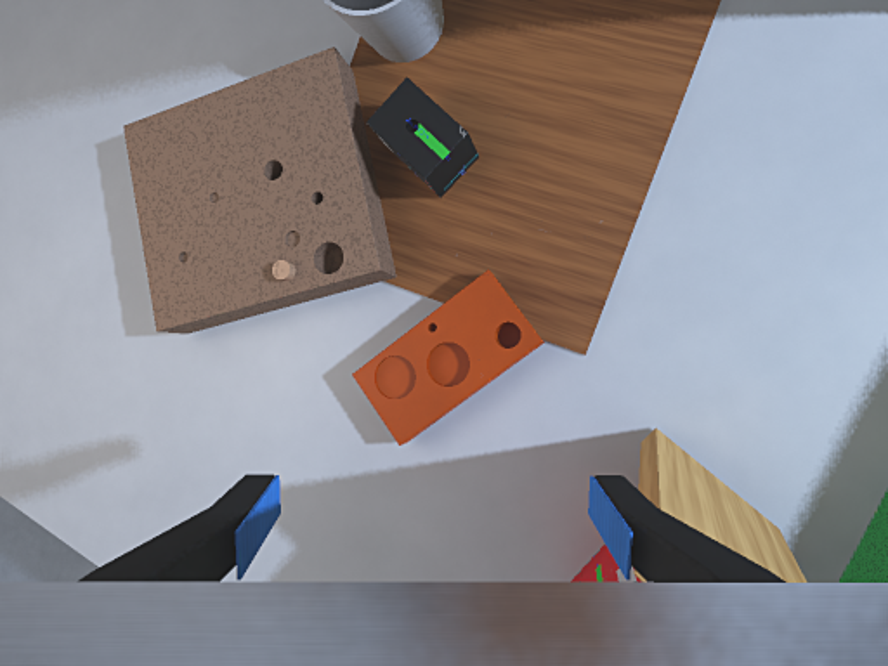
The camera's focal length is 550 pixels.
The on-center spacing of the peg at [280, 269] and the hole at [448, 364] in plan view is 0.14 m.
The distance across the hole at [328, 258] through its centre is 0.02 m.
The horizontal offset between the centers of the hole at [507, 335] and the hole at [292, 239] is 0.17 m.
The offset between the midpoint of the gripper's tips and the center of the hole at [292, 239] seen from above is 0.21 m.
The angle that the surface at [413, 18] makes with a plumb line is 9°.
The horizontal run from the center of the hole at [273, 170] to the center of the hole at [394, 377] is 0.18 m.
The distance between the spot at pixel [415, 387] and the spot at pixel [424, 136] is 0.17 m.
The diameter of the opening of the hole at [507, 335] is 0.02 m.
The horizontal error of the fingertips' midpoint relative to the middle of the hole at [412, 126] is 0.21 m.
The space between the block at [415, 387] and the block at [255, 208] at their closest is 0.04 m.
